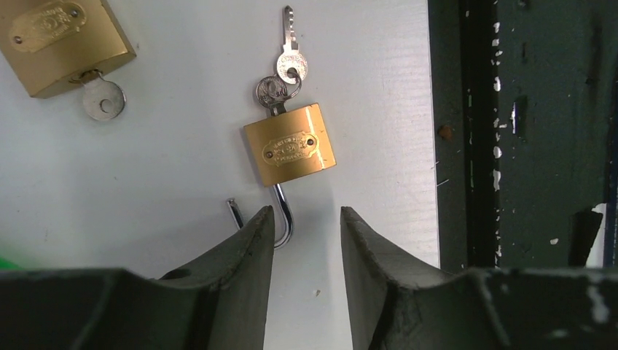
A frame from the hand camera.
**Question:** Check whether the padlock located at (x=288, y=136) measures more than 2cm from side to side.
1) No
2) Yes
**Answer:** 2

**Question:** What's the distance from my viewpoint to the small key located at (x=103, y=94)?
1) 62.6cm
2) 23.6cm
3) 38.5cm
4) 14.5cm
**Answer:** 4

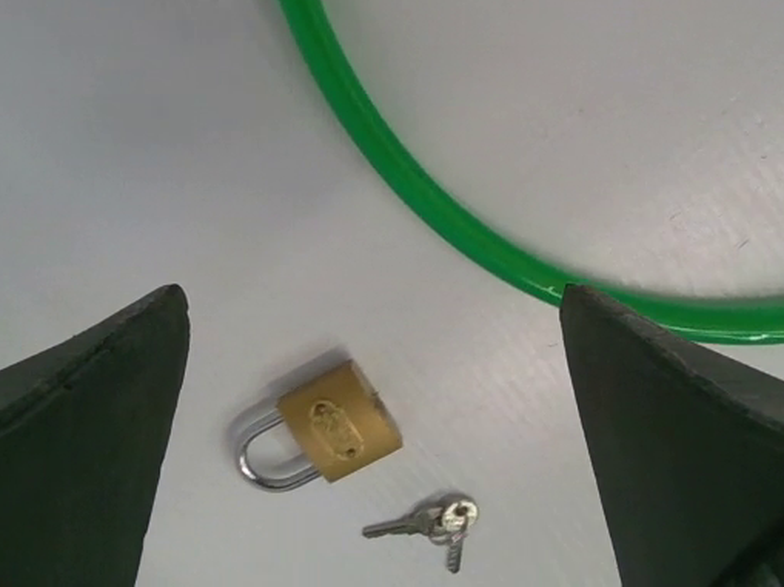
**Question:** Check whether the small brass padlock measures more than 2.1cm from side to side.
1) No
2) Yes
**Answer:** 2

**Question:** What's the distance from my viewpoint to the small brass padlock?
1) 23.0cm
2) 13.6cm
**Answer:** 1

